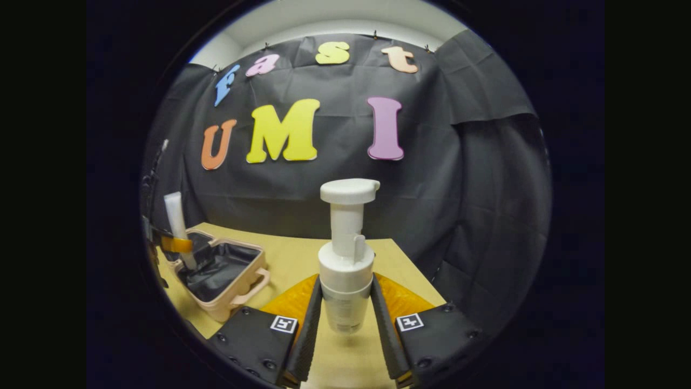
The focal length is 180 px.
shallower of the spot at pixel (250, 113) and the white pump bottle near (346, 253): The white pump bottle near (346, 253)
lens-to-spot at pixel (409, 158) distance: 30 inches
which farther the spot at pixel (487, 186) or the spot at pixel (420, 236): The spot at pixel (420, 236)
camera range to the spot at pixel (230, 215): 33 inches
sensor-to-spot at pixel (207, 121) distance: 28 inches
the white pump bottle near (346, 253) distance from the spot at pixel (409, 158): 31 inches
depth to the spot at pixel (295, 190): 31 inches
